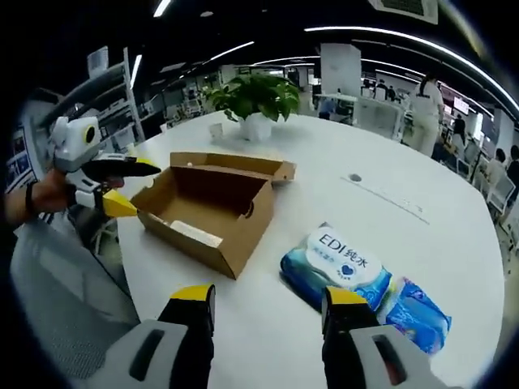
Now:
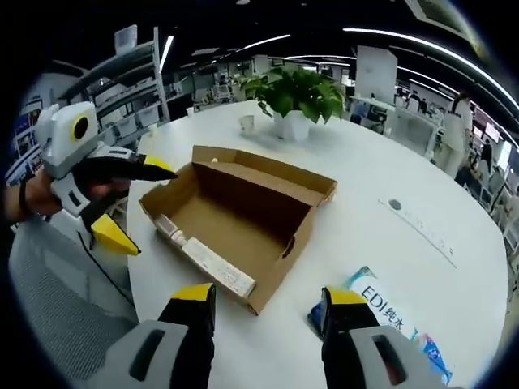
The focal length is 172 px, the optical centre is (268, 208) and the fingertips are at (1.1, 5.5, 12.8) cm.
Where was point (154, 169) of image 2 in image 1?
[144, 166]
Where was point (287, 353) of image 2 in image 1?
[266, 311]
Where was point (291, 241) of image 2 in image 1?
[251, 206]
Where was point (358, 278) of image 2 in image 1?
[315, 229]
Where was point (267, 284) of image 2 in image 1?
[236, 241]
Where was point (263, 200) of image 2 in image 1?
[230, 185]
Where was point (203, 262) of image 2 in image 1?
[184, 232]
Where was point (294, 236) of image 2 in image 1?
[253, 201]
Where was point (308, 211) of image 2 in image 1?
[264, 183]
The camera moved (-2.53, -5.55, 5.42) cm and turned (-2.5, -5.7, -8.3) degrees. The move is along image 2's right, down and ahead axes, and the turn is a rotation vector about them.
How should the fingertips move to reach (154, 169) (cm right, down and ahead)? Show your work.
In image 1: (144, 166)
Lens distortion: too large to triangulate
Depth by eye ≈ 17.0 cm
Right of the camera ≈ -13.7 cm
Down from the camera ≈ -4.7 cm
From the fingertips = (right, down, depth) − fingertips = (-13.7, -4.7, 17.0) − (1.1, 5.5, 12.8) = (-14.8, -10.2, 4.2) cm
Between the fingers? no
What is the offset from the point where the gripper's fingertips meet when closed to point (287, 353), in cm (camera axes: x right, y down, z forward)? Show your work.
In image 1: (266, 311)
Lens distortion: too large to triangulate
Depth by eye ≈ 16.4 cm
Right of the camera ≈ 2.5 cm
Down from the camera ≈ 19.1 cm
From the fingertips = (right, down, depth) − fingertips = (2.5, 19.1, 16.4) − (1.1, 5.5, 12.8) = (1.4, 13.6, 3.6) cm
Between the fingers? no
